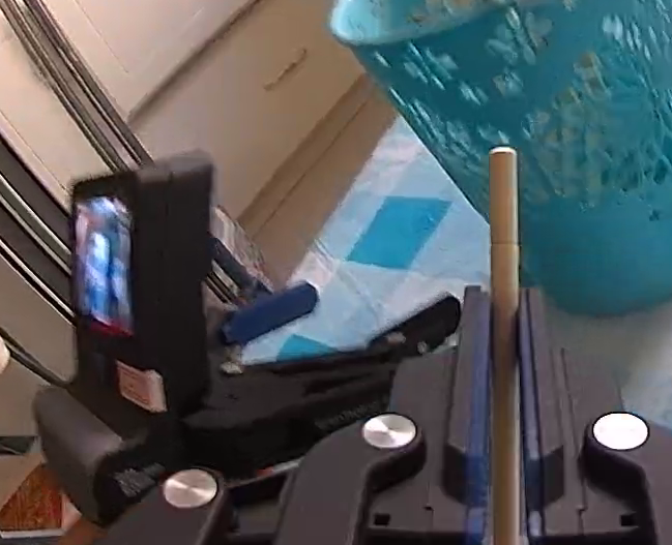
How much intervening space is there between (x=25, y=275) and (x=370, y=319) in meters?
0.335

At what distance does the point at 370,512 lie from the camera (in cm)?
7.5

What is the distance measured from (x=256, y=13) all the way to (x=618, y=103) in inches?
49.66

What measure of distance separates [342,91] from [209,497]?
151.2 centimetres

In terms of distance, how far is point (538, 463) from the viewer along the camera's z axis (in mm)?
77

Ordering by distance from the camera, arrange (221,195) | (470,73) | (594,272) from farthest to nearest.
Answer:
1. (221,195)
2. (594,272)
3. (470,73)

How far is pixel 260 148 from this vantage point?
138.9 centimetres

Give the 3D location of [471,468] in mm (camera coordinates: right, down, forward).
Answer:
(16, 26, 79)

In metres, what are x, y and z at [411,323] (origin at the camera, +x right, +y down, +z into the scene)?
(0.029, 0.020, 0.248)

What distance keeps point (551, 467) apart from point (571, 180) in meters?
0.144

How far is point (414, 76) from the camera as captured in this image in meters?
0.186

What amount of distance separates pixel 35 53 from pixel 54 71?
0.097ft

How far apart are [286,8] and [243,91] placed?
0.219m

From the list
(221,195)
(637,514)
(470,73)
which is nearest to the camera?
(637,514)

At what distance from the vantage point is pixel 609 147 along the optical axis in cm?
18.8

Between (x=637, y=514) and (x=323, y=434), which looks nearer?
(x=637, y=514)

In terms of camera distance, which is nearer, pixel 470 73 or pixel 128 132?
pixel 470 73

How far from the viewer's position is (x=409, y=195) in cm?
40.3

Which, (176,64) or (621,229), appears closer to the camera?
(621,229)

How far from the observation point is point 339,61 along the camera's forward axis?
148.5cm

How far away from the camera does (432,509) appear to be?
7.5cm

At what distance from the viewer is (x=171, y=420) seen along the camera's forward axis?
19.2cm

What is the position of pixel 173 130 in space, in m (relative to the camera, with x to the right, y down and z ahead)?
(-0.336, -0.268, 1.238)
